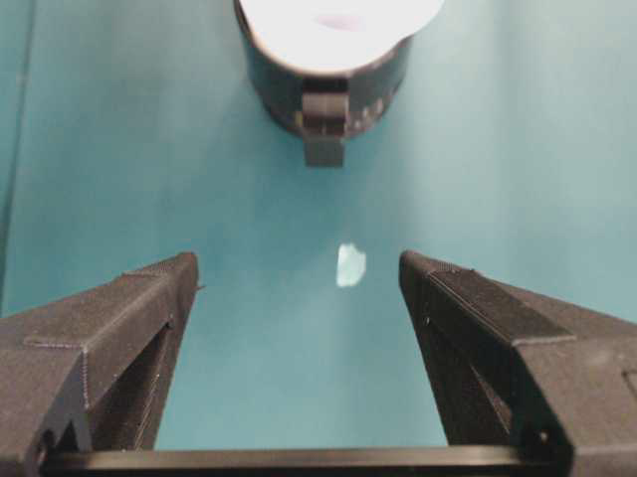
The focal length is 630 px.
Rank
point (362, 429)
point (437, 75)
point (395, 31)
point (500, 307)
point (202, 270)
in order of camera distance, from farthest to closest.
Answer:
point (437, 75)
point (202, 270)
point (362, 429)
point (395, 31)
point (500, 307)

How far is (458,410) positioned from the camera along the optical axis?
12.8 cm

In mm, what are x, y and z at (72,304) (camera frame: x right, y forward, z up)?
(-43, 117, -13)

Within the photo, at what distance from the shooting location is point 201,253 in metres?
0.280

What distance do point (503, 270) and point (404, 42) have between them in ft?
0.351

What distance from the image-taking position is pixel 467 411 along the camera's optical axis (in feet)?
0.419

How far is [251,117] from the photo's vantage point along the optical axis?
0.976 feet

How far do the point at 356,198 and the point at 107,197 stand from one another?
11.3 centimetres

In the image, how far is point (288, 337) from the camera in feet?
0.880

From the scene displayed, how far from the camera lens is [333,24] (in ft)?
0.698

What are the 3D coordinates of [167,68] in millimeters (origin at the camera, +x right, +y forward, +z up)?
(-67, 307, 81)

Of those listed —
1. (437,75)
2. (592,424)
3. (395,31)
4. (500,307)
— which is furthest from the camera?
(437,75)

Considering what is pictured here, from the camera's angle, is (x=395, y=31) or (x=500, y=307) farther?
(x=395, y=31)

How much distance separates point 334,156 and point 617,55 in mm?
157

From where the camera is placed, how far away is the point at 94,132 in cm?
29.8

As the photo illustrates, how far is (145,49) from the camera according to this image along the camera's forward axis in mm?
310

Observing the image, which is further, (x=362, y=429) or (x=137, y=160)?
(x=137, y=160)

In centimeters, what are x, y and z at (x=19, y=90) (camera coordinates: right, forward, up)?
(-13.9, 30.6, 7.0)

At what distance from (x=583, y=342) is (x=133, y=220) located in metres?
0.226

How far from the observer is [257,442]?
0.257m

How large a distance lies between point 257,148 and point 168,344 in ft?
0.538

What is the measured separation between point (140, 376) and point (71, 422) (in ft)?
0.138
